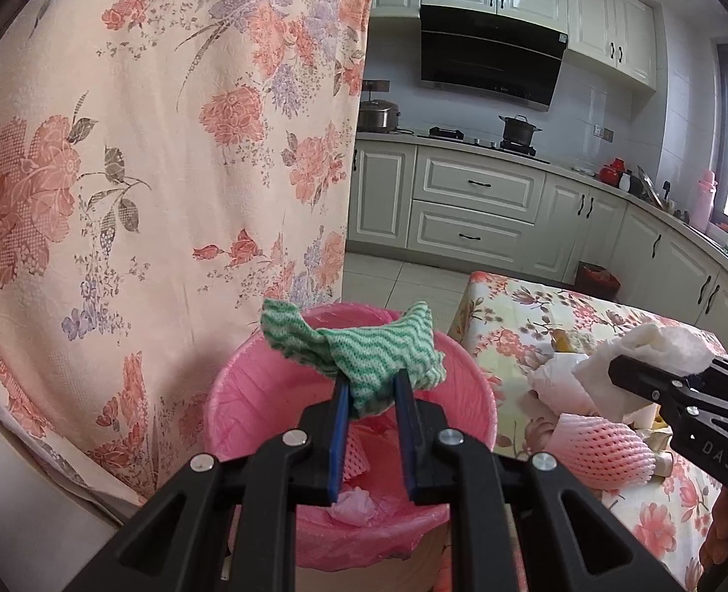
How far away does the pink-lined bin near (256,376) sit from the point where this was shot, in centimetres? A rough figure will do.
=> Looks like 28 centimetres.
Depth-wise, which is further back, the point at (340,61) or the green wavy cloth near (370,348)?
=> The point at (340,61) is deeper.
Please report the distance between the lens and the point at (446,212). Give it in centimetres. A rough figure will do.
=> 166 centimetres, roughly.
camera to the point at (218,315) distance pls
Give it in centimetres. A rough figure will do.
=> Depth: 33 centimetres.
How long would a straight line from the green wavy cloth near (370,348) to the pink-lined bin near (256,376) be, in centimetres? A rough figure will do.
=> About 21 centimetres, straight-line.
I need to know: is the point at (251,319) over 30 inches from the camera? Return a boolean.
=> False
